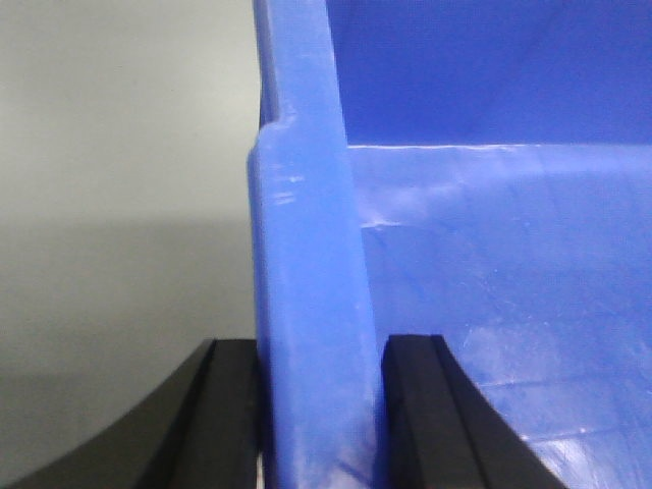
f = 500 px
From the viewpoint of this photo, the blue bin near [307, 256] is 0.093 meters away.
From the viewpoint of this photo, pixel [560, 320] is 0.292 meters away.
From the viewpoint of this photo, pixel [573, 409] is 0.287 meters away.
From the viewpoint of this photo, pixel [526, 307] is 0.284 meters away.
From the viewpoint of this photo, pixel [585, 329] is 0.299 meters away.
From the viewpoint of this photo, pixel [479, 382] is 0.303 meters away.
